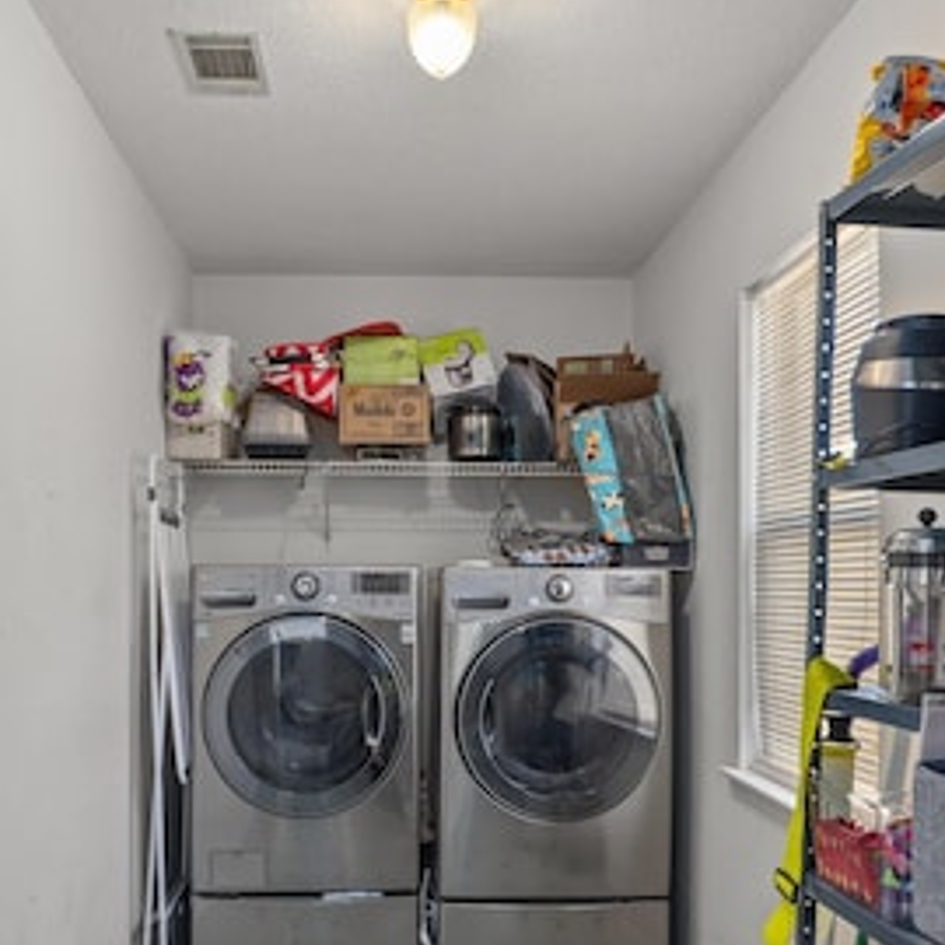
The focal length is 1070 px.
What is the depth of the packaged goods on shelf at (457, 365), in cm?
385.7
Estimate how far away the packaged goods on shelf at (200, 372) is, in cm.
357.8
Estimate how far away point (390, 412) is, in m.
3.795
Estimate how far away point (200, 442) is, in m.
3.627
